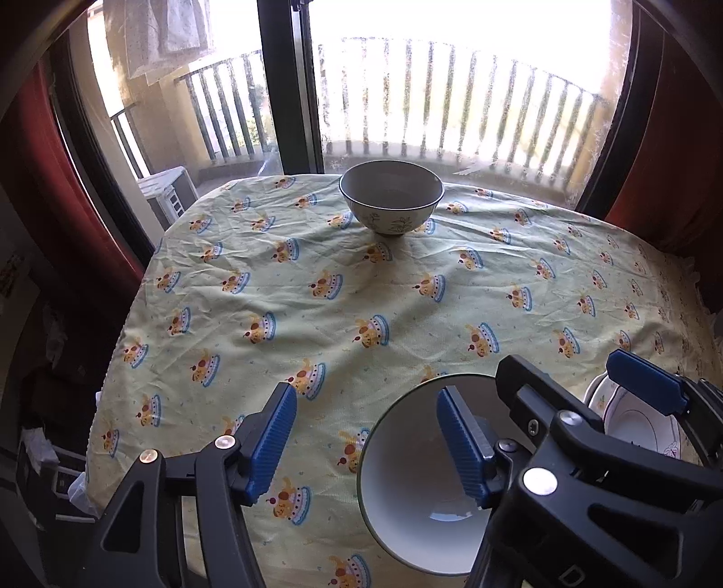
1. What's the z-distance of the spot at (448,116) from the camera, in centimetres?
about 49 centimetres
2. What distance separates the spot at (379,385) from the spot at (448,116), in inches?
about 24 inches
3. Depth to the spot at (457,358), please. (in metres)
about 0.26 metres
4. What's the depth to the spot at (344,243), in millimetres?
about 347 millimetres
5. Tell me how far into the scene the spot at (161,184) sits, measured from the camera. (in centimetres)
about 106 centimetres
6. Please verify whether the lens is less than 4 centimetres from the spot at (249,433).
no
